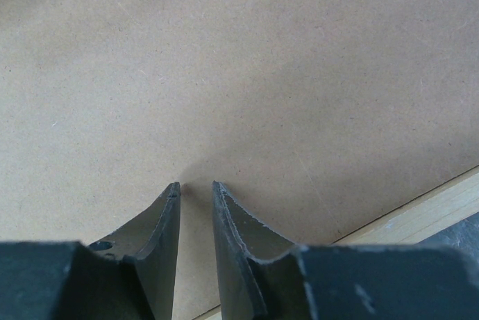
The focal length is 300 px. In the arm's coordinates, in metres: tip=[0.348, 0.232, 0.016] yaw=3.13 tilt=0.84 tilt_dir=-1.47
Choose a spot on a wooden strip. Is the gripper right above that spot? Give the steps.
Wooden strip: pixel (461, 197)
Going straight down, the gripper lands at: (197, 186)
Error right in the picture ≈ 0.123 m
Error up in the picture ≈ -0.003 m
Picture right, in the arm's axes = (cos(yaw), sin(yaw)) = (cos(3.13), sin(3.13)) = (-1.000, 0.012)
Picture up, in the arm's axes = (-sin(yaw), cos(yaw)) = (-0.012, -1.000)
Move = error right · picture right + error up · picture up = 0.123 · (-1.000, 0.012) + (-0.003) · (-0.012, -1.000) = (-0.123, 0.004) m
New position = tip + move = (0.348, 0.232) + (-0.123, 0.004) = (0.225, 0.236) m
Distance to move = √((-0.123)² + 0.004²) = 0.123 m
Lined up (within 0.02 m)? 0.123 ≥ 0.02, so no
